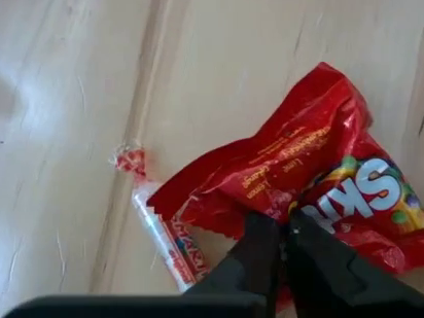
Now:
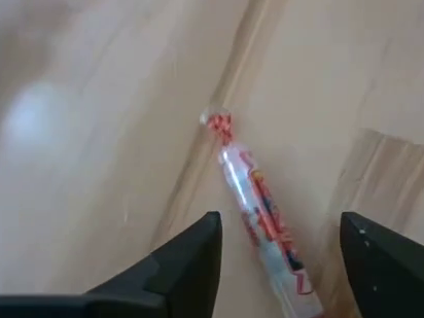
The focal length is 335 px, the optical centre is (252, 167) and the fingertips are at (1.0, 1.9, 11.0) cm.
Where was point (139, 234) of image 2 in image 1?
[77, 280]
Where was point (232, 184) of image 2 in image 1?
[147, 227]
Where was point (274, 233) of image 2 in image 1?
[190, 275]
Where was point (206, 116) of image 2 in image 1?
[117, 158]
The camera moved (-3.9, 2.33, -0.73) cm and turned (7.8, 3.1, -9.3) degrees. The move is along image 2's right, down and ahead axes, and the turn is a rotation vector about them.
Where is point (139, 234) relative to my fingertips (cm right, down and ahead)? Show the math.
In image 1: (77, 280)
Lens distortion: small
Corrected for the turn = (77, 280) rotated by (-7.8, -3.1, 9.3) degrees = (22, 303)
Parallax in x = 22 - 139 = -117 px
Pixels from centre = 22 - 252 = -230 px
Depth = (focal length * move right - pixels from centre * move ahead) / parallax = (335 * (-3.9) - (-230) * (-0.73)) / (-117) = (-1306.5 - 167.9) / (-117) = -1474.4 / (-117) = 12.6 cm
Right of the camera = (x - centre x) * depth / focal length = (139 - 252) * 12.6 / 335 = -4.3 cm
Down from the camera = (y - centre y) * depth / focal length = (234 - 167) * 12.6 / 335 = 2.5 cm
Offset = (right, down, depth) - fingertips = (-4.3, 2.5, 12.6) - (1.0, 1.9, 11.0) = (-5.3, 0.6, 1.6) cm
Would closing now pinch that exact spot? no
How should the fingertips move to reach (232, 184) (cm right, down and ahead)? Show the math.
In image 1: (147, 227)
Lens distortion: small
Corrected for the turn = (147, 227) rotated by (-7.8, -3.1, 9.3) degrees = (110, 257)
Parallax in x = 110 - 232 = -122 px
Pixels from centre = 110 - 252 = -142 px
Depth = (focal length * move right - pixels from centre * move ahead) / parallax = (335 * (-3.9) - (-142) * (-0.73)) / (-122) = (-1306.5 - 103.66) / (-122) = -1410.16 / (-122) = 11.6 cm
Right of the camera = (x - centre x) * depth / focal length = (232 - 252) * 11.6 / 335 = -0.7 cm
Down from the camera = (y - centre y) * depth / focal length = (184 - 167) * 11.6 / 335 = 0.6 cm
Offset = (right, down, depth) - fingertips = (-0.7, 0.6, 11.6) - (1.0, 1.9, 11.0) = (-1.7, -1.3, 0.6) cm
Would closing now pinch that exact spot? maybe
